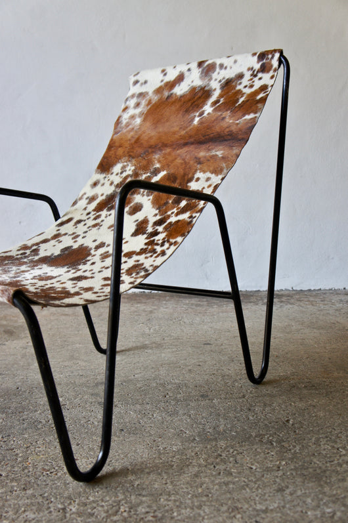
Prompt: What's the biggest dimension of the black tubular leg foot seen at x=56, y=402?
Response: Approx. 15.0 inches.

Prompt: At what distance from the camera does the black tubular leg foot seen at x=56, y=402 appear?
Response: Approx. 55.5 inches.

